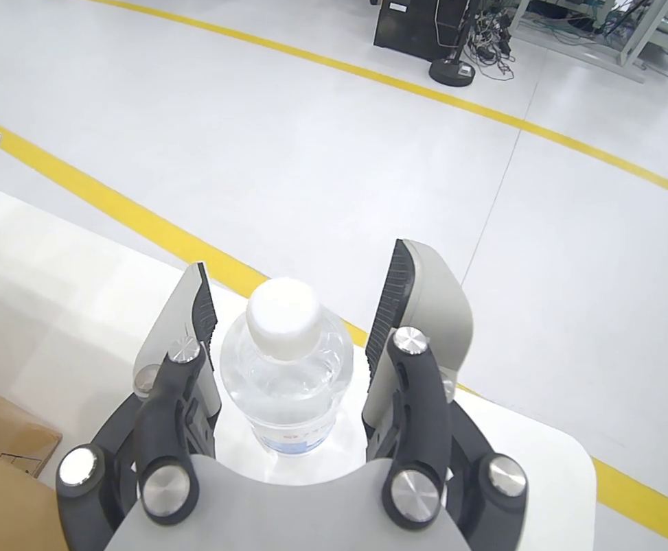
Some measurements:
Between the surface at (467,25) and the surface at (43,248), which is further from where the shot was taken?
the surface at (467,25)
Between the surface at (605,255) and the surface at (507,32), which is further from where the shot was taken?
the surface at (507,32)
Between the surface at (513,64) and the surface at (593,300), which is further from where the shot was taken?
the surface at (513,64)
